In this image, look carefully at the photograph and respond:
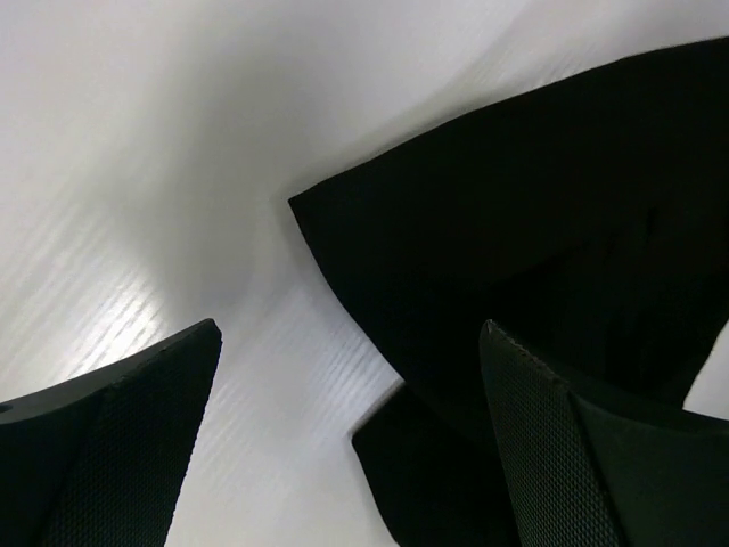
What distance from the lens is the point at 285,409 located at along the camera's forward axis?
0.225 meters

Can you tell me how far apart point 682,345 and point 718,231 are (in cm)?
7.3

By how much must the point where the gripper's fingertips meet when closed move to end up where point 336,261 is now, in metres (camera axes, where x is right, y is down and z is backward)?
(-0.007, -0.024, -0.061)

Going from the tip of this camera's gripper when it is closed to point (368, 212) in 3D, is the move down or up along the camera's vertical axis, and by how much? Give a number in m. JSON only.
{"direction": "up", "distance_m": 0.047}

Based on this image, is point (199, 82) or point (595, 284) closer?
point (199, 82)

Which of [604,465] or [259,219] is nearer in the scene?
[604,465]

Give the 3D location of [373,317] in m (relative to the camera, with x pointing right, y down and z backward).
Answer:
(0.004, 0.019, -0.220)

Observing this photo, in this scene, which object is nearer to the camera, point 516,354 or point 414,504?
point 516,354

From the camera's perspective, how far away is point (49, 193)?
0.583ft

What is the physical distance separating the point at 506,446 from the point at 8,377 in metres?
0.199

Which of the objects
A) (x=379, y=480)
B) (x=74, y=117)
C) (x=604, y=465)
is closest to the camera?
(x=604, y=465)

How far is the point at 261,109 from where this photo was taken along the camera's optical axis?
19.5 cm

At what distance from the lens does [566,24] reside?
0.751 ft

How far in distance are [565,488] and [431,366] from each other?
146 mm

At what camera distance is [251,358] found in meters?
0.215

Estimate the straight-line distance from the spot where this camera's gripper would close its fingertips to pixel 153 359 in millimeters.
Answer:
62

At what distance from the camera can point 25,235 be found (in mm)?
178

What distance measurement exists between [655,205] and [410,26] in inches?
6.58

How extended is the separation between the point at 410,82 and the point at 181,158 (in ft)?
0.362

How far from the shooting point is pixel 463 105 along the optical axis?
0.725ft

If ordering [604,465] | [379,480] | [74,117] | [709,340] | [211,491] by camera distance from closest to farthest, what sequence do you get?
[604,465] < [74,117] < [211,491] < [379,480] < [709,340]

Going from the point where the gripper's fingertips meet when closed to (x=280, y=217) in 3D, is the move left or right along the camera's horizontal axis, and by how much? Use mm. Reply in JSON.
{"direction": "left", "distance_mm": 32}

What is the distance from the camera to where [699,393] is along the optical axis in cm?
31.3

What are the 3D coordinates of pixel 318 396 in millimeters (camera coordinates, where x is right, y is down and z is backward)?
(-24, 60, -228)

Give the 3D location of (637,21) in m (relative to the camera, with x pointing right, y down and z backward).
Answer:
(0.148, -0.139, -0.240)

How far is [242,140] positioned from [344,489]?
7.37 inches

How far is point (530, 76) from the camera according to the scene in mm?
229
